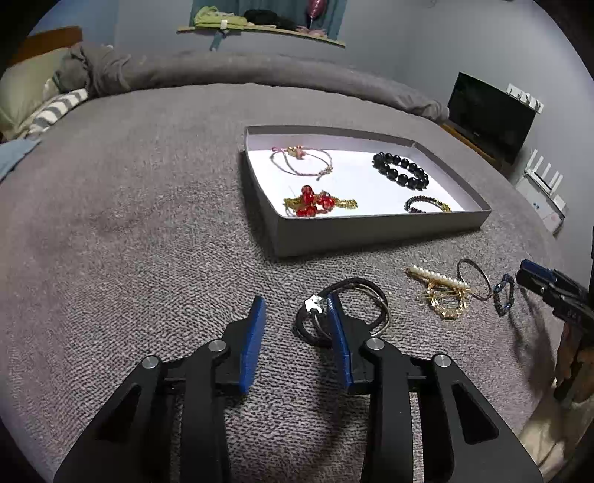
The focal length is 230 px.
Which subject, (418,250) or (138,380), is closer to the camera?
(138,380)

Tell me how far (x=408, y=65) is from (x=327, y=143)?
246.3 centimetres

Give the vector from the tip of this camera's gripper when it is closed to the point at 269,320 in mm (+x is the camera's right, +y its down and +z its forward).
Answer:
(-15, 8, -5)

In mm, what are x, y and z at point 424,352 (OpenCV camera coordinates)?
(83, 69, 120)

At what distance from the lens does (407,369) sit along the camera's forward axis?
0.216 ft

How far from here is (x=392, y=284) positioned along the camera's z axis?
155 mm

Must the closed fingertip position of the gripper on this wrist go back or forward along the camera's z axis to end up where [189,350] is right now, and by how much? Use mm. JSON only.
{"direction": "back", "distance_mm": 30}

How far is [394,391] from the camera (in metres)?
0.053

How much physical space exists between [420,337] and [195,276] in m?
0.152

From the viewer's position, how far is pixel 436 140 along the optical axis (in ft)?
1.828

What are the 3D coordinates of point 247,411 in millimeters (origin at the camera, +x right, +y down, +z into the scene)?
(-24, 79, 85)

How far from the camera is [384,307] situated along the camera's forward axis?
137mm

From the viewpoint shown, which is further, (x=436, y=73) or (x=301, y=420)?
(x=436, y=73)

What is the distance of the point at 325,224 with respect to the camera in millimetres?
146

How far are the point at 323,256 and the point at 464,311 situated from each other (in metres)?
0.129

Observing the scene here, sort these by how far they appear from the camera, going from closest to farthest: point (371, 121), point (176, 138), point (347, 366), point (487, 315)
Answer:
point (347, 366)
point (487, 315)
point (176, 138)
point (371, 121)

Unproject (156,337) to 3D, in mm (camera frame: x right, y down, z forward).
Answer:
(-76, 50, 100)

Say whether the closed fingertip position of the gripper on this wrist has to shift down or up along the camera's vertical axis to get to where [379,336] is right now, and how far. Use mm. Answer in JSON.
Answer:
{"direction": "down", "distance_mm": 20}

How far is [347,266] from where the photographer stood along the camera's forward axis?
0.526 ft

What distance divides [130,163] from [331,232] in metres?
0.259

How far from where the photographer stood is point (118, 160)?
0.723 feet

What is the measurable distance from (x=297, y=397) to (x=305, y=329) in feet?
0.129

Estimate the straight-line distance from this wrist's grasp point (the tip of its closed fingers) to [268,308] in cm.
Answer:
1.7

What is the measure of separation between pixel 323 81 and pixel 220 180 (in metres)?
0.706

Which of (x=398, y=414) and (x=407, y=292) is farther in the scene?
(x=407, y=292)

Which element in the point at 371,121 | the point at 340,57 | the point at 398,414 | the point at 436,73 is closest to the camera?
the point at 398,414

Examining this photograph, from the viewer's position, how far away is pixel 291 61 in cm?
62.6
